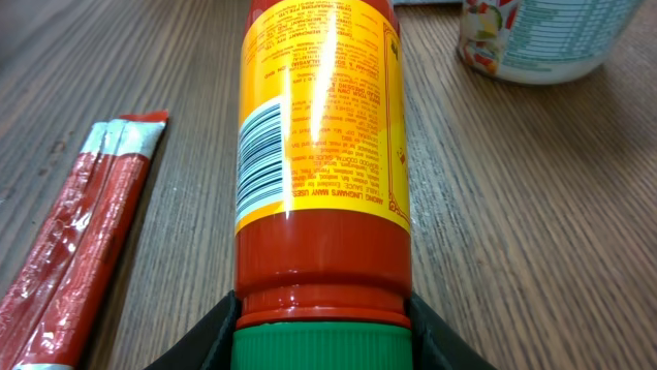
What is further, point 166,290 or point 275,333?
point 166,290

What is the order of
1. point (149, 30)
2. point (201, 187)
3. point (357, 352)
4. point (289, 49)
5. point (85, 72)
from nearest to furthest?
point (357, 352) < point (289, 49) < point (201, 187) < point (85, 72) < point (149, 30)

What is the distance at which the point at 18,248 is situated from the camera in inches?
5.12

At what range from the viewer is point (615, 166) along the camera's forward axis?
12.6 centimetres

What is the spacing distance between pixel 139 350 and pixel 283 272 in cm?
6.8

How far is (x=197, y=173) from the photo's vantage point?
14.4 cm

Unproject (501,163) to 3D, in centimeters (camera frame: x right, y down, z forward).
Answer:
(6.8, -0.8, 13.2)

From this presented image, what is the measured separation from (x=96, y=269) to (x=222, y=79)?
0.380ft

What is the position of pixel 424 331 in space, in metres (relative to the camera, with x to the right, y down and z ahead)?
(0.020, 0.031, 0.071)

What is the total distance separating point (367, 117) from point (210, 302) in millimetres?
78

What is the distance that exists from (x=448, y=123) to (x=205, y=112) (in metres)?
0.118

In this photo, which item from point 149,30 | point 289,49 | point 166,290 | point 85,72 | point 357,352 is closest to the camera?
point 357,352

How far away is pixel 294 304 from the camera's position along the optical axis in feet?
0.222

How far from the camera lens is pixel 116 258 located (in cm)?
12.0

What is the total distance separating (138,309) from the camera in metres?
0.111

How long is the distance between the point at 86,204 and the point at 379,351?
0.122 meters

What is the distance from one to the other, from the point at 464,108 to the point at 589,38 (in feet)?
0.165

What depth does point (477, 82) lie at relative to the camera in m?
0.162

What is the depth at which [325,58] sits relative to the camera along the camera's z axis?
8.6 centimetres

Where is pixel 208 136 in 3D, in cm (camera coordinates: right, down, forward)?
(-5.7, -2.3, 15.7)

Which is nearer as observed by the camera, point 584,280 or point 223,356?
point 223,356

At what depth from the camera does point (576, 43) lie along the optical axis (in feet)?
0.429

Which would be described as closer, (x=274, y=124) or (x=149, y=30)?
(x=274, y=124)
